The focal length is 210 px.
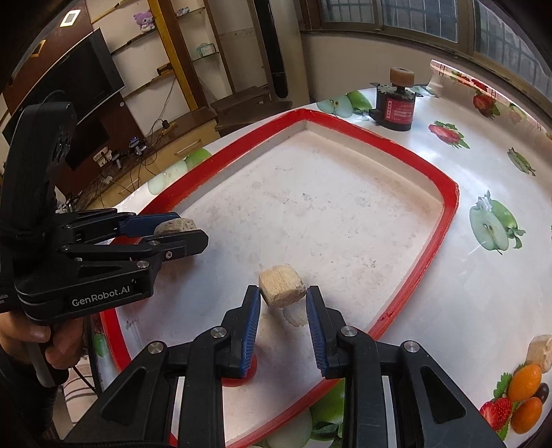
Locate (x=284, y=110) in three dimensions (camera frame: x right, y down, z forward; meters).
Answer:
(0.015, -0.636, 0.929)

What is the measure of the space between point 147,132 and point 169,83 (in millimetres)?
493

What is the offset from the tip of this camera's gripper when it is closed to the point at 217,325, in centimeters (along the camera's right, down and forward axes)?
(-4.6, 2.6, 0.7)

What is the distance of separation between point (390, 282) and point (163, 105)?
2.061 m

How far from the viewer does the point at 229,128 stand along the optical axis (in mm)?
970

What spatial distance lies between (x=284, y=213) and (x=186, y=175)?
104 millimetres

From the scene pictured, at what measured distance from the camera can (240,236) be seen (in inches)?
6.83

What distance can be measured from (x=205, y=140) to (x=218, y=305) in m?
1.665

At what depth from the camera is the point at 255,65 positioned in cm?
147.4

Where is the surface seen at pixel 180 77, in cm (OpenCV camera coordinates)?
(-83.8, -133.8, 124.3)

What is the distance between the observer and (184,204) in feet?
0.656

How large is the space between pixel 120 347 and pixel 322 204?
209 mm

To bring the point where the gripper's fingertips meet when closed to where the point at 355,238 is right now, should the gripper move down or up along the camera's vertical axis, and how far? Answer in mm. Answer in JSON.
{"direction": "up", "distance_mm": 36}

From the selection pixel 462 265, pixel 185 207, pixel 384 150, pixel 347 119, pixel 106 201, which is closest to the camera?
pixel 462 265

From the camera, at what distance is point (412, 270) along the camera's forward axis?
0.440ft

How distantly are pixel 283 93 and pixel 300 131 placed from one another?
5.576ft

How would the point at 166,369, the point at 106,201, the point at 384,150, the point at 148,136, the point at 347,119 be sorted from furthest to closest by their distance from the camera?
the point at 148,136 > the point at 106,201 > the point at 347,119 > the point at 384,150 > the point at 166,369

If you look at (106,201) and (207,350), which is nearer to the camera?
(207,350)

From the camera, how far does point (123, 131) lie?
1288 millimetres

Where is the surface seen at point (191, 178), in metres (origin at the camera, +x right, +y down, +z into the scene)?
(-0.090, -0.059, 0.193)

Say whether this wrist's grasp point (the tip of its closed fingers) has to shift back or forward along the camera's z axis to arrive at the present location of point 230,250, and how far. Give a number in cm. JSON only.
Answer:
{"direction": "forward", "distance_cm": 3.9}

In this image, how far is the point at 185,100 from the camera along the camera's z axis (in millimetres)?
1465

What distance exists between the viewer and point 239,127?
3.075 ft

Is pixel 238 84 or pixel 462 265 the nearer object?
pixel 462 265

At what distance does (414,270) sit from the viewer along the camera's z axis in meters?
0.120

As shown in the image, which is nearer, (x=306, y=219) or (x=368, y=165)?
(x=306, y=219)

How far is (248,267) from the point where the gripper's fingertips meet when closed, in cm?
4.1
